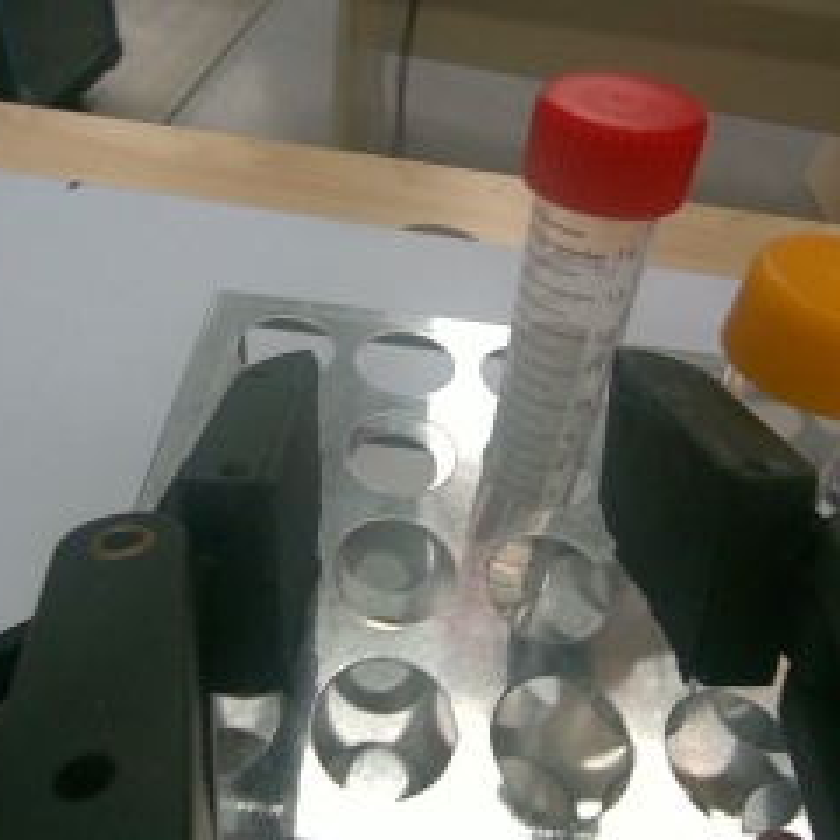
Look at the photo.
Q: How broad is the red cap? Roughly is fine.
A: 20 millimetres.
